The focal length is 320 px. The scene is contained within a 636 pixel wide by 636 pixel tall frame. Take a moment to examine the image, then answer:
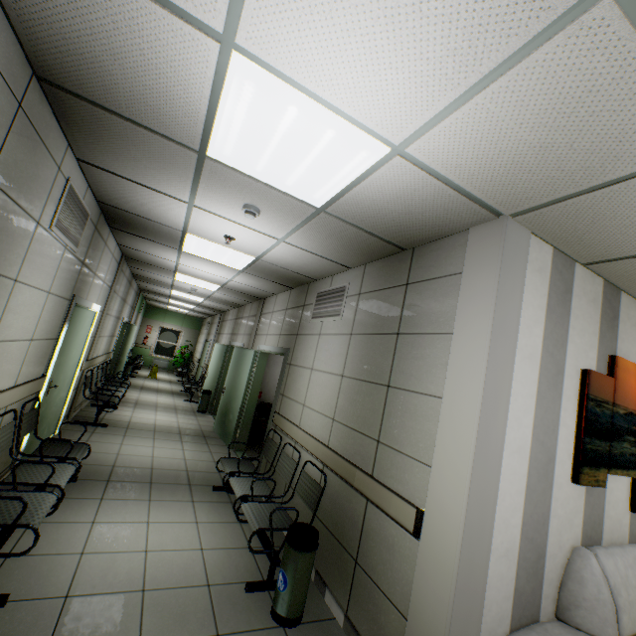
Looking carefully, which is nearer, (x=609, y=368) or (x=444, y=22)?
(x=444, y=22)

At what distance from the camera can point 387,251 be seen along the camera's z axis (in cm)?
330

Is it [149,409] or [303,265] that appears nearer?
[303,265]

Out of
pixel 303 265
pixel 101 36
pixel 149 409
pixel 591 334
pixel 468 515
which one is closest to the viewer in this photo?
pixel 101 36

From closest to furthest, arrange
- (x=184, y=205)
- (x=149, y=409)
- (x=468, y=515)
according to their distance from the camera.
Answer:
1. (x=468, y=515)
2. (x=184, y=205)
3. (x=149, y=409)

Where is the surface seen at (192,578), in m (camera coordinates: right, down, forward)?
(-1.07, 2.23, 2.72)

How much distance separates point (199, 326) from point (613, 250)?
1833cm

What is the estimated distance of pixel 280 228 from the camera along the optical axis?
3.31 meters

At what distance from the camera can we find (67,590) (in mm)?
2322

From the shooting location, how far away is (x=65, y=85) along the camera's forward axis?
1948mm

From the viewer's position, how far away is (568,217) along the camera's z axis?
2094mm

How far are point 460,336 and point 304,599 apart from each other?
2.40 meters

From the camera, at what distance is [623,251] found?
2344mm

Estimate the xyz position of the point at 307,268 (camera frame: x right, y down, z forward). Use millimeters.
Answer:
(-147, -692, 4473)

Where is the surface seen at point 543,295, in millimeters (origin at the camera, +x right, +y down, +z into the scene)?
(1724, -171, 2436)

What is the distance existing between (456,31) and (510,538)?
2838 mm

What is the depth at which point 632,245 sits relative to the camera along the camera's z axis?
7.38ft

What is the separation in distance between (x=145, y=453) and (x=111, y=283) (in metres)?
3.24

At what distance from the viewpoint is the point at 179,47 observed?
4.96ft

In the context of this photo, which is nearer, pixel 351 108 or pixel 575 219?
pixel 351 108

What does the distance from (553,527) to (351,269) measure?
3083 millimetres

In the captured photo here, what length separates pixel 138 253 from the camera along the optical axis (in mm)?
5902

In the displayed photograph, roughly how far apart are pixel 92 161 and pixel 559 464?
4.60 m
